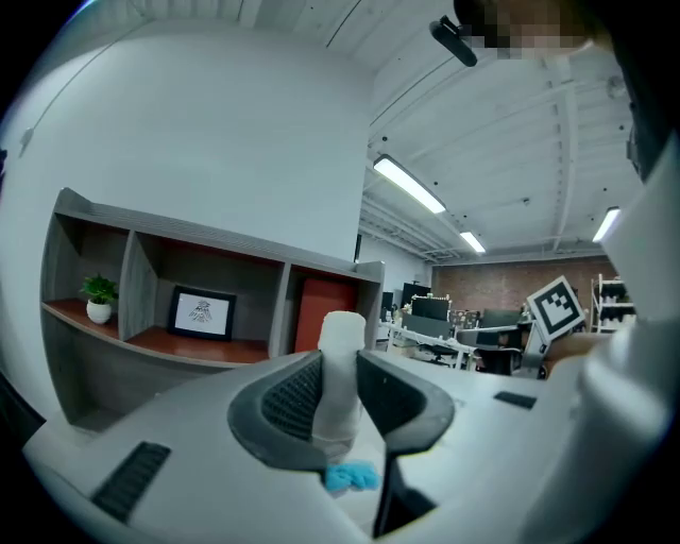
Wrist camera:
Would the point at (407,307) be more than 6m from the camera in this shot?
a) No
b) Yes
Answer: a)
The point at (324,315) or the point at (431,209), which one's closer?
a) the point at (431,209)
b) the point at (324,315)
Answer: b)
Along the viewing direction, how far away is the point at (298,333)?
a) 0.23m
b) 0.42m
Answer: b)
